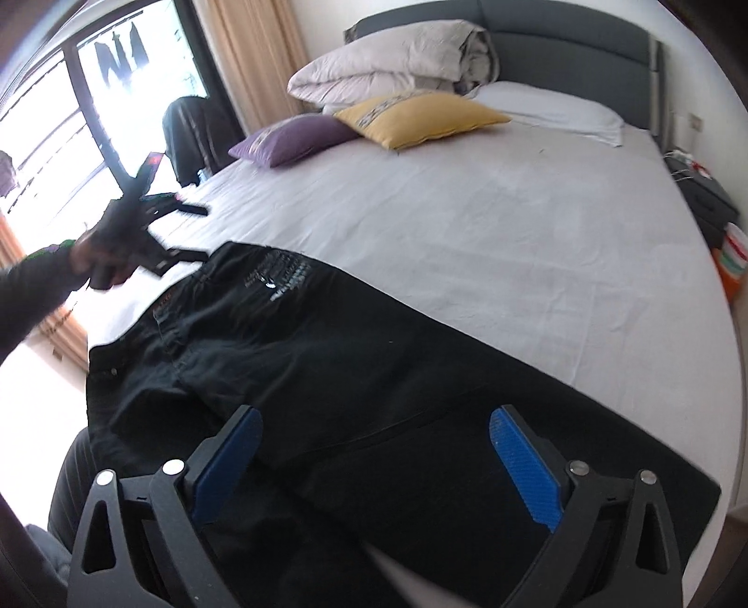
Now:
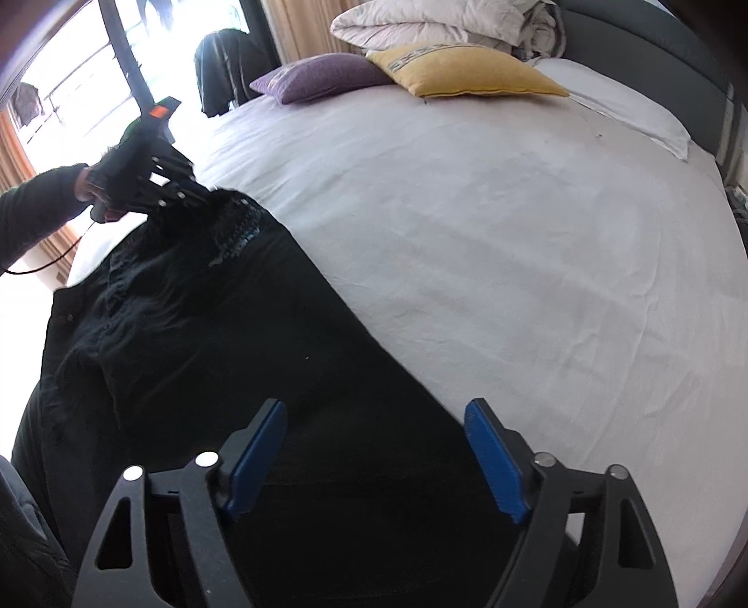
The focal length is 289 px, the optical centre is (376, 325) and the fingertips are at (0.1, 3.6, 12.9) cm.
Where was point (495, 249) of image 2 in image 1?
[485, 257]
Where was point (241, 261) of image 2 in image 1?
[304, 292]
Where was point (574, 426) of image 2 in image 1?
[566, 343]
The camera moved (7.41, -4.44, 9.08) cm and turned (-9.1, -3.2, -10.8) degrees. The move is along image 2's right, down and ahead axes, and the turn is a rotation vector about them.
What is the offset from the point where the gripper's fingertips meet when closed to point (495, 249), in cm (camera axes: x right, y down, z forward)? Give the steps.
In image 1: (485, 257)
Lens distortion: too large to triangulate
Depth ≈ 22.0 cm
Right of the camera ≈ 10.0 cm
Down from the camera ≈ -6.4 cm
Offset = (right, down, depth) − fingertips = (10.0, -6.4, 22.0) − (0.1, 3.6, 12.9) = (9.9, -10.0, 9.1) cm
Between the fingers? no
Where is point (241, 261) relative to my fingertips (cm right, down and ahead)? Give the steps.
In image 1: (304, 292)
Lens distortion: too large to triangulate
Depth ≈ 23.4 cm
Right of the camera ≈ -12.0 cm
Down from the camera ≈ -5.7 cm
Offset = (right, down, depth) − fingertips = (-12.0, -5.7, 23.4) − (0.1, 3.6, 12.9) = (-12.1, -9.3, 10.5) cm
Between the fingers? no
